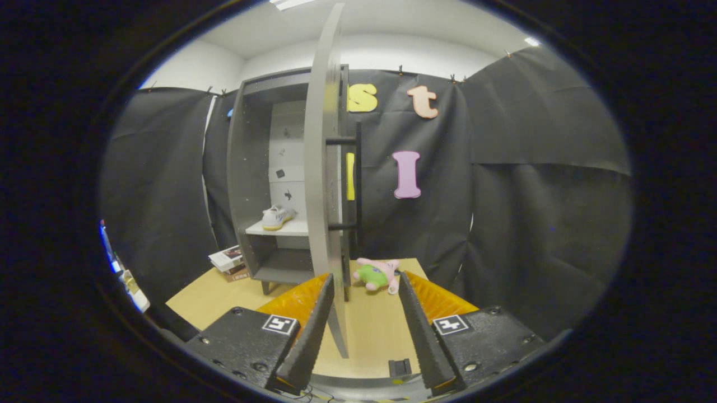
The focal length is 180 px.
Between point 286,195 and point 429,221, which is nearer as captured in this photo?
point 286,195

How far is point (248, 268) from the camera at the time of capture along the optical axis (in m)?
0.52

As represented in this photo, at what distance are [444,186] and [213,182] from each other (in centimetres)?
150.3

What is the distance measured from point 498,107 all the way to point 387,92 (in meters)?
0.67

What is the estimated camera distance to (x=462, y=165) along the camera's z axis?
0.94 metres

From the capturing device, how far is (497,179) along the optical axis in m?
0.78

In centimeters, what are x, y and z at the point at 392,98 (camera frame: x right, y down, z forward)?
(17.3, -73.2, 89.8)

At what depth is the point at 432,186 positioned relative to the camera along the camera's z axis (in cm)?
101.5

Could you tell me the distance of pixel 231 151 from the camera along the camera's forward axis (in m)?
0.44

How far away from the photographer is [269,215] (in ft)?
1.75

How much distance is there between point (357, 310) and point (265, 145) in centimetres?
85.0

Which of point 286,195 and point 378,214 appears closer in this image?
point 286,195

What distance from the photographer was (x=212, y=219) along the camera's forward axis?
35.91 inches

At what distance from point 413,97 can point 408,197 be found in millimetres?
713

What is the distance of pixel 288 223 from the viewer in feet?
2.06

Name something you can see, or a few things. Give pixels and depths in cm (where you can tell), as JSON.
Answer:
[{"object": "table", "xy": [224, 290]}, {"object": "black bar handle", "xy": [358, 179]}, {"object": "grey shoe cabinet", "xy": [249, 184], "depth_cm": 56.8}, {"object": "white shoe", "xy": [277, 216], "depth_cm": 55.6}]

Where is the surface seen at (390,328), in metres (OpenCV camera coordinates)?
(0.085, 0.459, 0.440)
